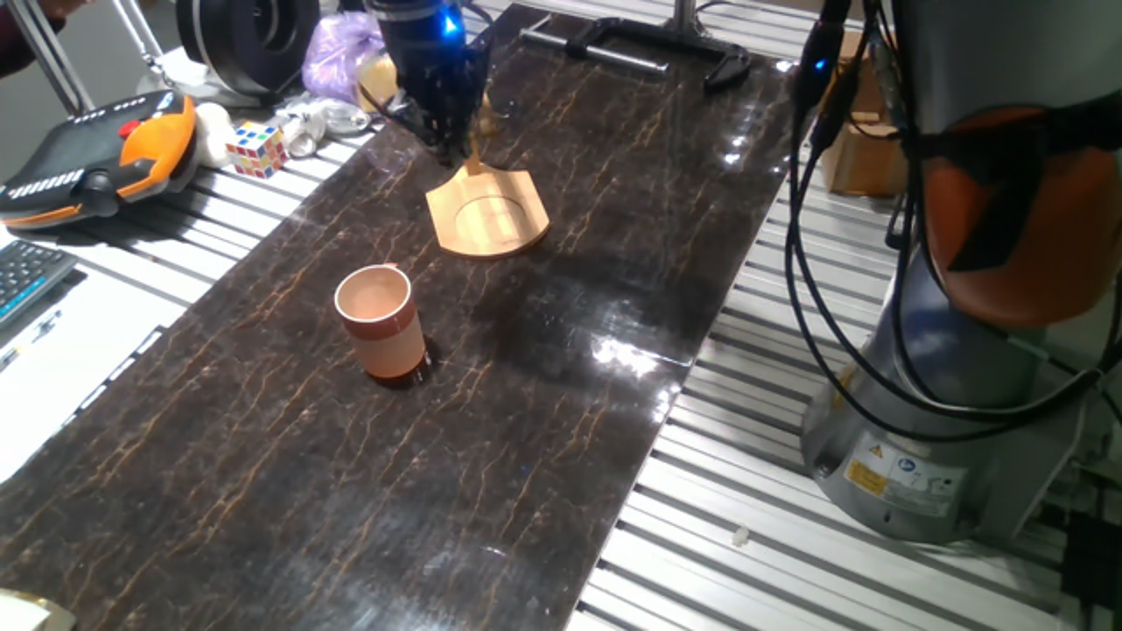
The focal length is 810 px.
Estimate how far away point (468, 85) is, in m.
0.816
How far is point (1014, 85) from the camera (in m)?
0.445
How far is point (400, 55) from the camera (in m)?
0.714
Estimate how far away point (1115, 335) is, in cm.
49.1
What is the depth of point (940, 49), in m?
0.466
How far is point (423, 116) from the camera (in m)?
0.782
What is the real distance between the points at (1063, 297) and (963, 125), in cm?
11.7
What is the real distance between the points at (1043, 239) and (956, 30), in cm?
12.9
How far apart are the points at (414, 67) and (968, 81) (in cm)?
45.4
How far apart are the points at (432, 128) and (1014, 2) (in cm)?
51.5
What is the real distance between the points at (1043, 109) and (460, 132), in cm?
53.2
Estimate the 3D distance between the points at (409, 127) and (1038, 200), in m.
0.517
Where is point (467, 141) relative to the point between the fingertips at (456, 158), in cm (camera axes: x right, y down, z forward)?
1.3, -1.5, -1.4
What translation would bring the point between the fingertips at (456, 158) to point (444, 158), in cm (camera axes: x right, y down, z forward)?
-0.9, 0.5, -2.4
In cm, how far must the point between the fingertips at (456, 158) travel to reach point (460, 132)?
2.9
